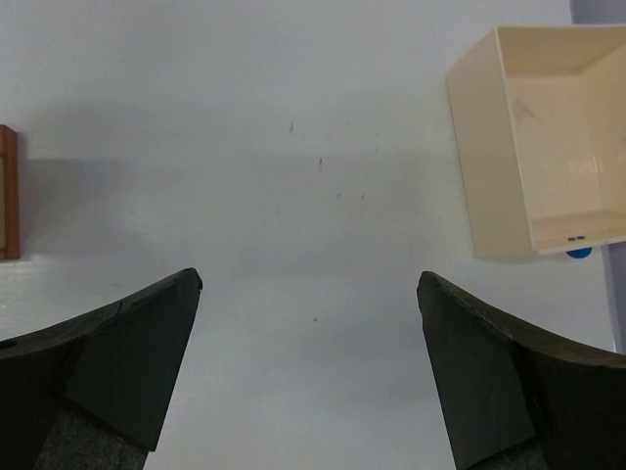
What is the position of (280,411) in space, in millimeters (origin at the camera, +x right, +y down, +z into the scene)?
(-30, 133, 284)

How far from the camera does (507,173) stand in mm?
278

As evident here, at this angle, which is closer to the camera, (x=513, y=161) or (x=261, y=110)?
(x=513, y=161)

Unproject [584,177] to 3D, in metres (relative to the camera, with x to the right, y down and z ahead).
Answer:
(0.248, -0.052, 0.358)

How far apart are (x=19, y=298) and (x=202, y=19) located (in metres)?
0.243

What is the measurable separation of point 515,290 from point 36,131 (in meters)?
0.396

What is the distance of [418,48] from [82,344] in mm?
345

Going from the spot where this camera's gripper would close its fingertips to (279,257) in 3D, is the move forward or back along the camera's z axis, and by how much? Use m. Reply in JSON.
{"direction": "forward", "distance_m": 0.145}

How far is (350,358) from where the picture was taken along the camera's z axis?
11.76 inches

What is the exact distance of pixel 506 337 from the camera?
0.083 meters

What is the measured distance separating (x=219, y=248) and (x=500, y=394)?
0.235 m

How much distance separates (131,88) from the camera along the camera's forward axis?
0.929ft

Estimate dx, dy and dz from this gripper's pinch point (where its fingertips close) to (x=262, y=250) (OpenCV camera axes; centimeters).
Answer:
(-3.9, -0.5, 14.3)

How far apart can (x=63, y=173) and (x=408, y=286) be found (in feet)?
0.889

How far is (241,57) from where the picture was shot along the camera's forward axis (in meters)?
0.303

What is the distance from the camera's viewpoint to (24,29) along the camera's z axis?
0.891 ft

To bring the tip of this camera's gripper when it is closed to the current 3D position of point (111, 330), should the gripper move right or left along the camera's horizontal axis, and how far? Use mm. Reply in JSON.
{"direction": "left", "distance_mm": 44}

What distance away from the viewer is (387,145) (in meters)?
0.322

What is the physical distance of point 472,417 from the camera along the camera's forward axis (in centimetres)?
9.6

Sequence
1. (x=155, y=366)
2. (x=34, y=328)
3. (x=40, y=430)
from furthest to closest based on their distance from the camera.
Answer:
(x=34, y=328), (x=155, y=366), (x=40, y=430)

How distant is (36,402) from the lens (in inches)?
2.62

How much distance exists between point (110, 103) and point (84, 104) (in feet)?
0.056

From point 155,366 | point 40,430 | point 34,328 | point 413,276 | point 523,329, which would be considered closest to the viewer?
point 40,430

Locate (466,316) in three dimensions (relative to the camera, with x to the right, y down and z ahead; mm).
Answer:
(38, 22, 101)

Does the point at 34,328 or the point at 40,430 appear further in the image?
the point at 34,328

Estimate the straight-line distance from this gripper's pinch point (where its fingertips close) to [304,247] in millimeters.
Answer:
151

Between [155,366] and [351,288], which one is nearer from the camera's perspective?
[155,366]
